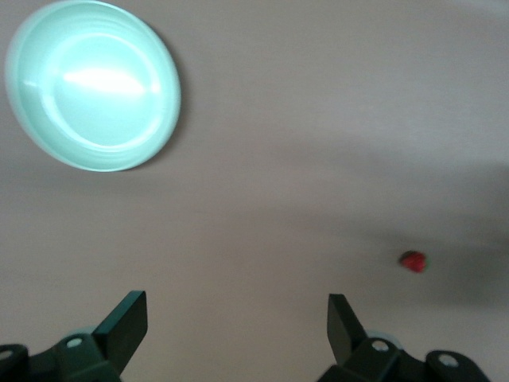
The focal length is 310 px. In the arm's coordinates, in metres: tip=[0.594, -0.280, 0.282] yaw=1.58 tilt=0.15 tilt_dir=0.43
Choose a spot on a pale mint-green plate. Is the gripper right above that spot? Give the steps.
Pale mint-green plate: pixel (92, 77)
Going straight down, the gripper lands at: (237, 194)
Gap right in the image ≈ -0.179 m
Gap up in the image ≈ 0.159 m
Image right, in the arm's axes = (cos(yaw), sin(yaw)) = (cos(1.58), sin(1.58)) = (-0.009, 1.000)
Image up, in the arm's axes = (-sin(yaw), cos(yaw)) = (-1.000, -0.009)
Move = gap right * image right + gap up * image up = -0.179 * (-0.009, 1.000) + 0.159 * (-1.000, -0.009) = (-0.157, -0.180) m
Goal = tip + move = (0.594, -0.280) + (-0.157, -0.180) = (0.437, -0.460) m
Distance to move = sqrt((-0.157)^2 + (-0.180)^2) = 0.239 m
Lined up (within 0.02 m)? 0.239 >= 0.02, so no
